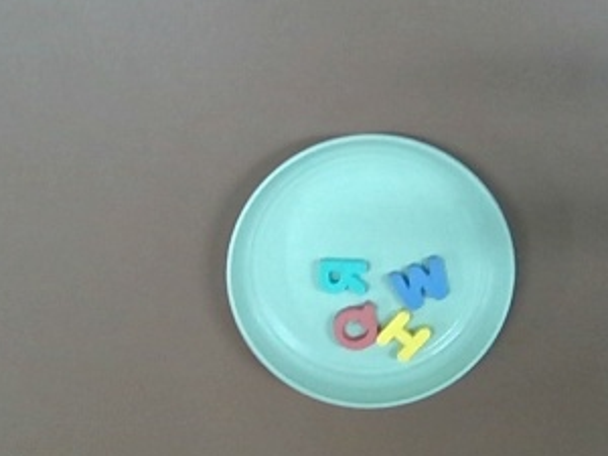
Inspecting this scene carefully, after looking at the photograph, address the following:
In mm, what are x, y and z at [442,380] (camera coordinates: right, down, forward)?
(100, 109, 565)

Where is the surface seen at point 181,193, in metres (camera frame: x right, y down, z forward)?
(-0.087, -0.025, 0.560)

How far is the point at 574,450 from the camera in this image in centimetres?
60.8

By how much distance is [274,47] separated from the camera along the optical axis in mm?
532

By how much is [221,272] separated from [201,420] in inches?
4.79

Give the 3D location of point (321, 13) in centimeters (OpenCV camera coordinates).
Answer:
(1.2, -14.4, 52.6)

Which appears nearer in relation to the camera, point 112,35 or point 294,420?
point 112,35

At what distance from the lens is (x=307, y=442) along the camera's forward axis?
61.1 centimetres

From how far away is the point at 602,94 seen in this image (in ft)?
1.758

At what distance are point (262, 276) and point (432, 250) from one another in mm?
124

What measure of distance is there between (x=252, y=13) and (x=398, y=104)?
11.7 cm

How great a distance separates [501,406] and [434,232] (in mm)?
150

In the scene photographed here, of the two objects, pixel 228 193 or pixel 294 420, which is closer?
pixel 228 193

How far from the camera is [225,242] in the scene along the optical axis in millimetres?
569

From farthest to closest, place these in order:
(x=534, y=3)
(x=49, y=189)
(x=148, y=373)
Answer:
1. (x=148, y=373)
2. (x=49, y=189)
3. (x=534, y=3)

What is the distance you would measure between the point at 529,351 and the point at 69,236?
0.350 m

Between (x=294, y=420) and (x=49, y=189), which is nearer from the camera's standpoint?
(x=49, y=189)

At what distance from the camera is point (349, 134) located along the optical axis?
54.7 cm

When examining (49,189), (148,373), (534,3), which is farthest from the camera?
(148,373)

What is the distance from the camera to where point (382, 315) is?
0.577 m

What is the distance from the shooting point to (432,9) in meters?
0.523

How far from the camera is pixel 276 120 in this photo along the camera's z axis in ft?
1.790

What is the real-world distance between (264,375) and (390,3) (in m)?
0.286
